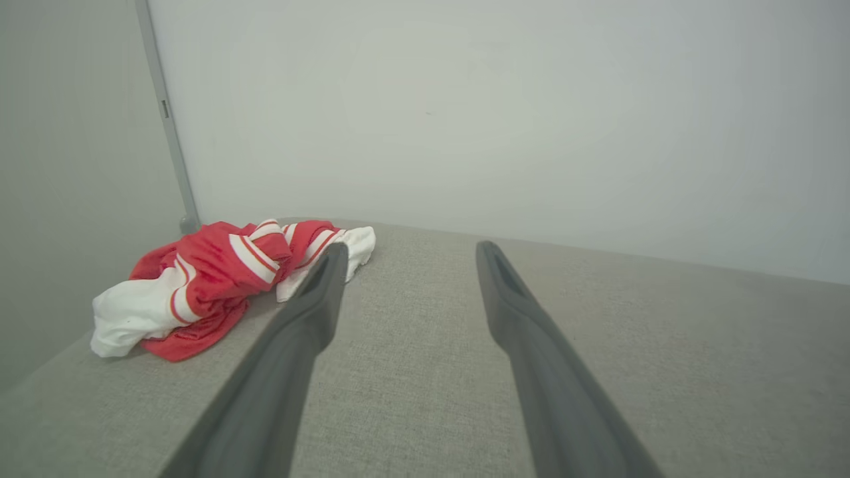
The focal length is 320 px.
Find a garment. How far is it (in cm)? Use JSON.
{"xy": [175, 307], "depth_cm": 25.9}
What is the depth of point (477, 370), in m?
0.27
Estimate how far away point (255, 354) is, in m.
0.07
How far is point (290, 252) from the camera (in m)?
0.34
